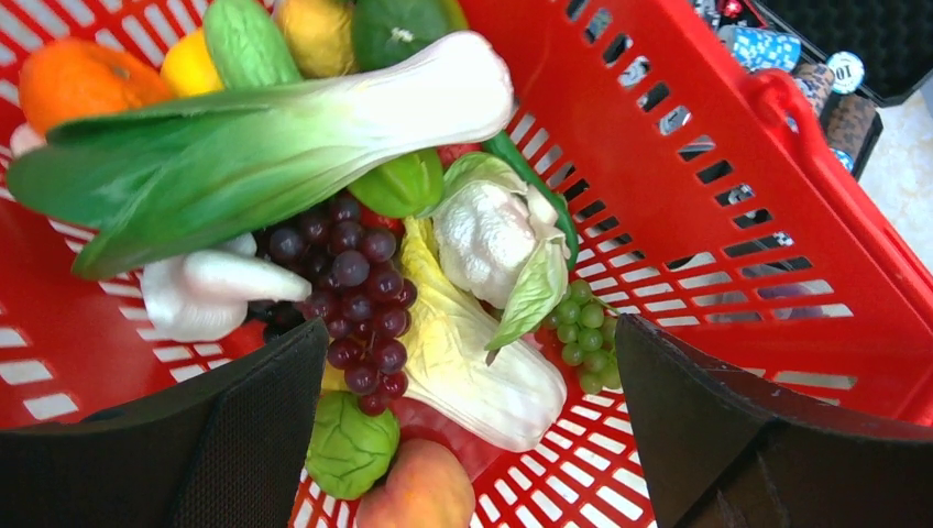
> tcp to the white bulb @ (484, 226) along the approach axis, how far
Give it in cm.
Approximately 12.7 cm.
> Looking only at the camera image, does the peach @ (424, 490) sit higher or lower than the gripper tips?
Lower.
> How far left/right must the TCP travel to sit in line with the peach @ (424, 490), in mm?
32 mm left.
